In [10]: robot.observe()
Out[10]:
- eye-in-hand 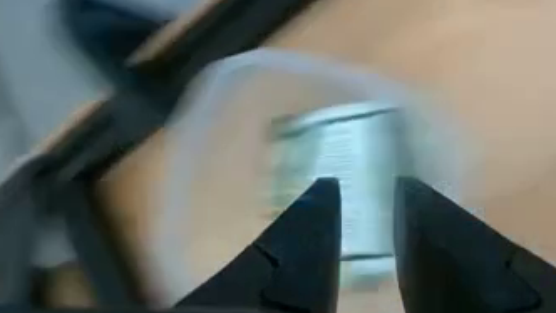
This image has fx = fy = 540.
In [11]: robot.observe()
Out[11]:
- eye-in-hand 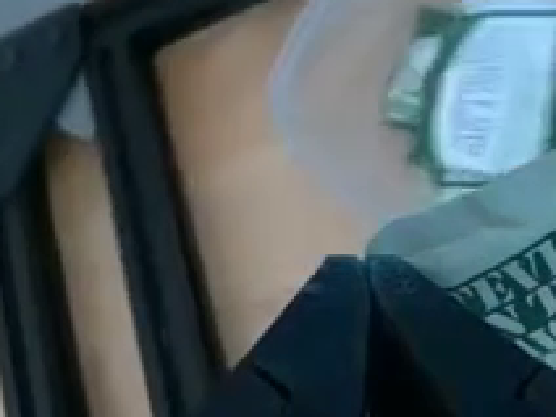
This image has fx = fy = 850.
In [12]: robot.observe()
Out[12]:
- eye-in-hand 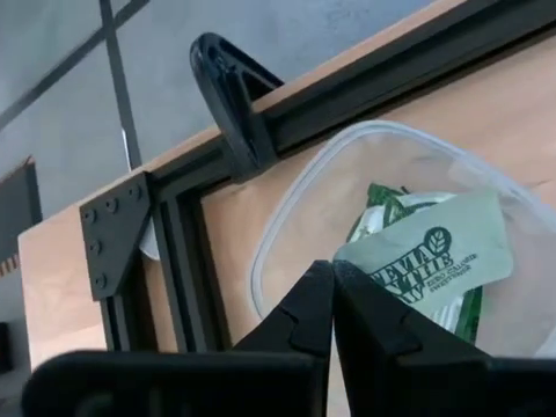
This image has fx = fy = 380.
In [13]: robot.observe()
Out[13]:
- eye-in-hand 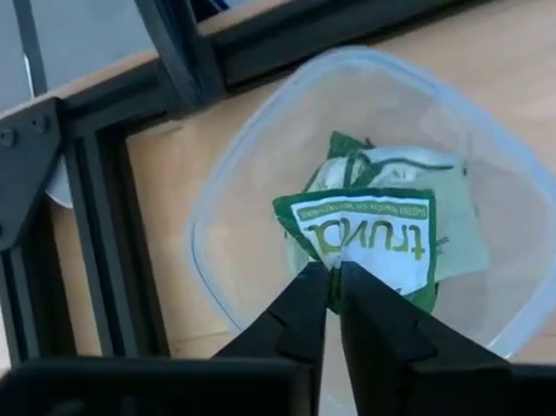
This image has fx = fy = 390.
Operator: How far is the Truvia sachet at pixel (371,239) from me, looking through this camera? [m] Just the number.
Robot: 0.112
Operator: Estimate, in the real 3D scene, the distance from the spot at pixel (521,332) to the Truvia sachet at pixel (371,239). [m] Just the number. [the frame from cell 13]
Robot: 0.071
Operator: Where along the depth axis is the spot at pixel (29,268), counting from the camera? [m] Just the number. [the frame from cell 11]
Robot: 0.294
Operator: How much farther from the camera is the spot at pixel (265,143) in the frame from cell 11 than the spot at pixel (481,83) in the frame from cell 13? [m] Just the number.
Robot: 0.146
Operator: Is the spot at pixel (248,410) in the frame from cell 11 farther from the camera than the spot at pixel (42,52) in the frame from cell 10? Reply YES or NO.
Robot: NO.
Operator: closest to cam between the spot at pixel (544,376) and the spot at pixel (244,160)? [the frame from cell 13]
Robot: spot at pixel (544,376)
